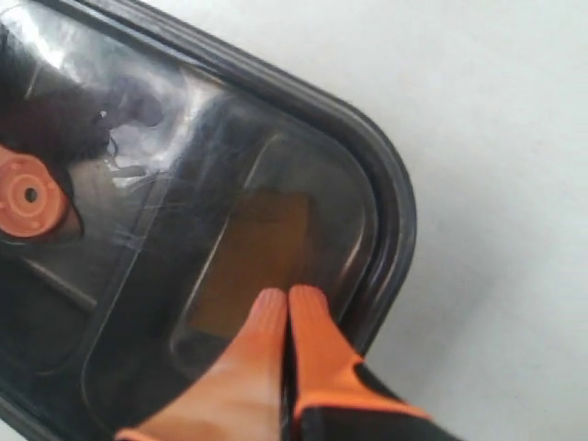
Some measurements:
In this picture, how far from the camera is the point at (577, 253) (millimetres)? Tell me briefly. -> The point at (577, 253) has a depth from the camera of 176 mm.
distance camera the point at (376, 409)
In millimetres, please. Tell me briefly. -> The camera is separated from the point at (376, 409) by 67 mm.
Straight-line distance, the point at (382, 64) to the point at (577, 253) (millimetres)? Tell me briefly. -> A string stretched from the point at (382, 64) to the point at (577, 253) would measure 107 mm.
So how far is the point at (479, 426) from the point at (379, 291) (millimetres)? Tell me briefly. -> The distance separating the point at (479, 426) and the point at (379, 291) is roughly 101 mm.
